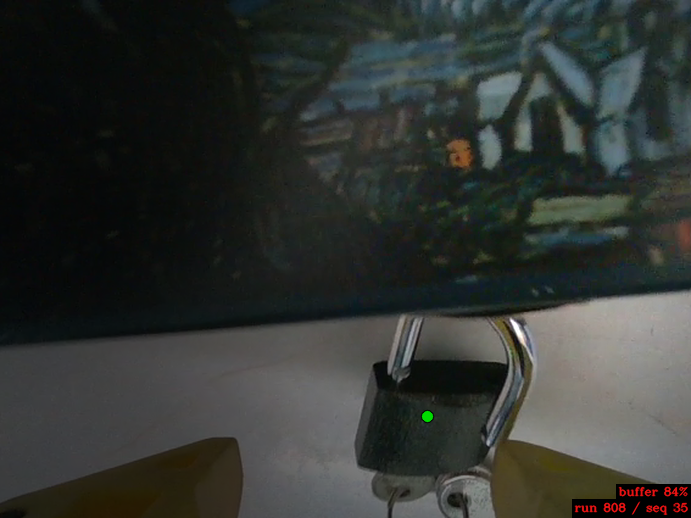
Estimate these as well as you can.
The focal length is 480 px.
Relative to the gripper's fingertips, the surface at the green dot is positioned 1.3 centimeters to the right, 0.4 centimeters up and 1.0 centimeters forward.
